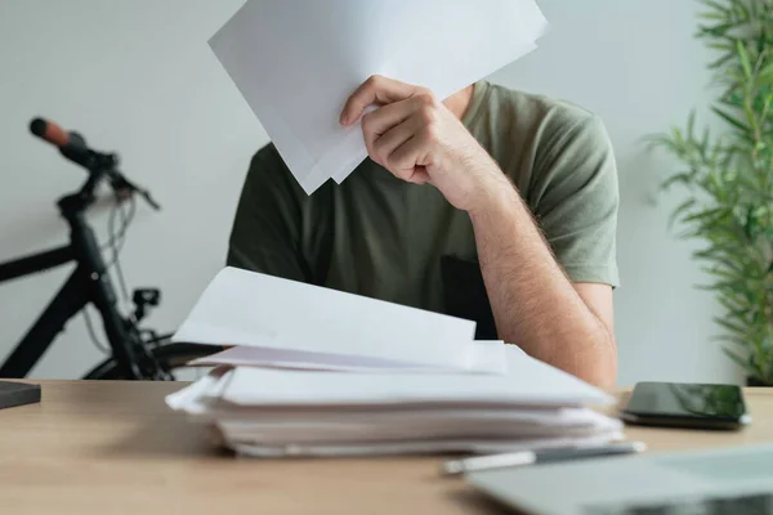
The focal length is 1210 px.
Measure how far the black smartphone at (x=687, y=406) and the silver pen at (x=540, y=457) are from each other. In metres, please. Return JSON. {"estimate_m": 0.212}
how long is the silver pen at (x=540, y=457) actually, not in the image
In metres, please. Return JSON. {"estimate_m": 0.129}
Find the depth of the silver pen at (x=540, y=457). In metres, please. Return JSON. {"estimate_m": 0.769}
What distance separates the black smartphone at (x=687, y=406) from the camera, in metres? Return JSON. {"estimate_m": 0.932}
Along the viewing direction, how far away is the stack of paper at (x=369, y=380), in metres? Return JSON. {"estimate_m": 0.835}
